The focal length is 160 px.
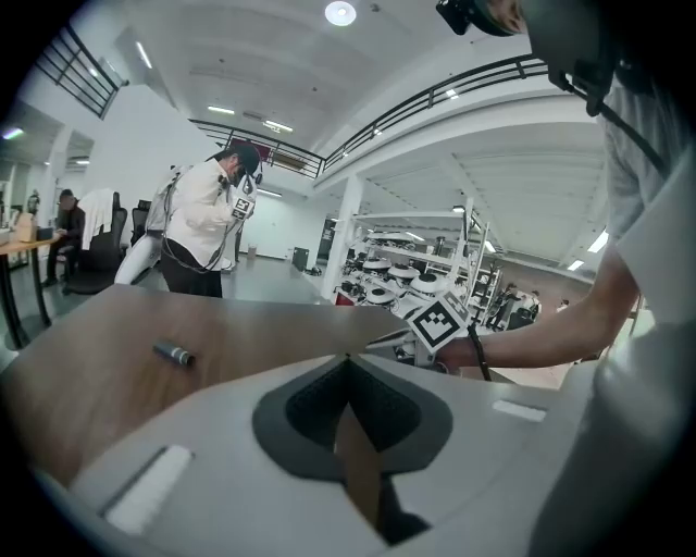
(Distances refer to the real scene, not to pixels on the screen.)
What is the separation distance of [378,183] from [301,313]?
11.234 feet

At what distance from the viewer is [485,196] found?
2.20 metres

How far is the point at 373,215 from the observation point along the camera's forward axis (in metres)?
2.19

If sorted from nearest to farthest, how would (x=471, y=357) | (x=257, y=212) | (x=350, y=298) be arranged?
(x=471, y=357) → (x=350, y=298) → (x=257, y=212)

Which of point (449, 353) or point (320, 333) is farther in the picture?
point (320, 333)

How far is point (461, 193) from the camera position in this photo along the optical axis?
244.4 centimetres

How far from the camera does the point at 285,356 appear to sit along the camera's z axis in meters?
0.33

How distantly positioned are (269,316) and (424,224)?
2022 millimetres

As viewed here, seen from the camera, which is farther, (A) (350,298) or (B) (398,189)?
(B) (398,189)

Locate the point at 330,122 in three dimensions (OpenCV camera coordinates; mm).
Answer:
(-528, -5054, 4340)

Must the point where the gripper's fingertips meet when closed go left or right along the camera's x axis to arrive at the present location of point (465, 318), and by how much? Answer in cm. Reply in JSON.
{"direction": "right", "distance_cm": 17.5}

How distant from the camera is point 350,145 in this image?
3.35m

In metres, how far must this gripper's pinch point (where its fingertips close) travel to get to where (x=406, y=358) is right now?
0.20

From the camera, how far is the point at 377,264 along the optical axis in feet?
7.02

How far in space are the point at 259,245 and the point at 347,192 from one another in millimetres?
3662

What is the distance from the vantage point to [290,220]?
5279 millimetres

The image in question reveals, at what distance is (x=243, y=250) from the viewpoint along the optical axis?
4.75 meters

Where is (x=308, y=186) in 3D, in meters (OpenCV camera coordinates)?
(-1.103, -2.550, 4.448)

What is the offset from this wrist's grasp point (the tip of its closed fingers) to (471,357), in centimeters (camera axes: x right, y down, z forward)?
(20.1, 8.7, 10.7)

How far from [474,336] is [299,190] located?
5088 mm

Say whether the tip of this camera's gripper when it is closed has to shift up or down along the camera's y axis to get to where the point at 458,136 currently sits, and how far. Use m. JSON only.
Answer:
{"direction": "up", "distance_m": 1.330}

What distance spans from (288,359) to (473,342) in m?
0.36

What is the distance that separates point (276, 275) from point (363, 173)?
9.585 ft

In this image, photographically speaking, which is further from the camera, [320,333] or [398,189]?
[398,189]

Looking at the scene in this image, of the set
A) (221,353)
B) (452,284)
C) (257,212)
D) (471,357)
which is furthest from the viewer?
(257,212)

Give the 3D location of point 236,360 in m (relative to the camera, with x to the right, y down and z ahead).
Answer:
(-0.219, 0.176, 0.271)

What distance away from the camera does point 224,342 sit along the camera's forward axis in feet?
1.01
